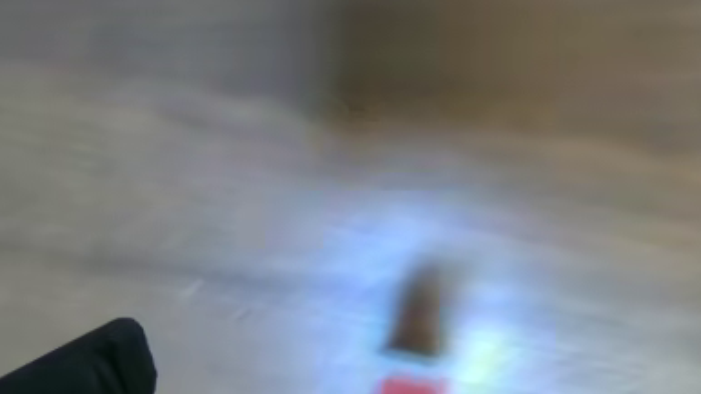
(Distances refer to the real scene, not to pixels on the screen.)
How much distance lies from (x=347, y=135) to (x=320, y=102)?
0.058 feet

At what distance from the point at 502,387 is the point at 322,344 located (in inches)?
3.12

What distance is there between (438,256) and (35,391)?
0.185 metres

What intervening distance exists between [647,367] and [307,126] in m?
0.176

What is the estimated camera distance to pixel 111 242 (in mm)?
274

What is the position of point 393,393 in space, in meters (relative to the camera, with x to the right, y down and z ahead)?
(0.016, 0.072, 0.221)

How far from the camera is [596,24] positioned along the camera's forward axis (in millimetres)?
228

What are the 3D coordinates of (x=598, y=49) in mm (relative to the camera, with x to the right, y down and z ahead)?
(101, -60, 229)

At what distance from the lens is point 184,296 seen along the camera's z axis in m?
0.271

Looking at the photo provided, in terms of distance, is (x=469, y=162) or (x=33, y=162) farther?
(x=33, y=162)

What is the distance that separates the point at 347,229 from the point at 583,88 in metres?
0.115

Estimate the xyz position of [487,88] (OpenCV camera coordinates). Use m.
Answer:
(0.057, -0.045, 0.239)

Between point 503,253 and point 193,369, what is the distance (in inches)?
5.68

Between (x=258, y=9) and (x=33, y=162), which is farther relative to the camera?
(x=33, y=162)

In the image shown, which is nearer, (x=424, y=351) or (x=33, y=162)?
(x=424, y=351)

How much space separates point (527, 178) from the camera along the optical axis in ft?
0.785

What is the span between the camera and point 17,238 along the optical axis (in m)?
0.282

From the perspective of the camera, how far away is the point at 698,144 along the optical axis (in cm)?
22.5

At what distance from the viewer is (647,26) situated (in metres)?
0.225

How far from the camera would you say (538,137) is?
237mm

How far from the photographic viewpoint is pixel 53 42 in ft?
0.884
